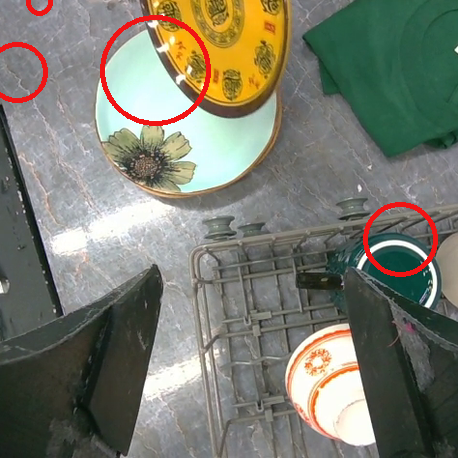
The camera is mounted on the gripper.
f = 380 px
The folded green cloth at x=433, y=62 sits 41.7 cm from the camera.
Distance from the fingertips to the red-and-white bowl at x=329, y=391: 21.1 cm.
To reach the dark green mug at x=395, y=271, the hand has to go right.
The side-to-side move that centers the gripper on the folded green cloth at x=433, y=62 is 20.0 cm to the right.
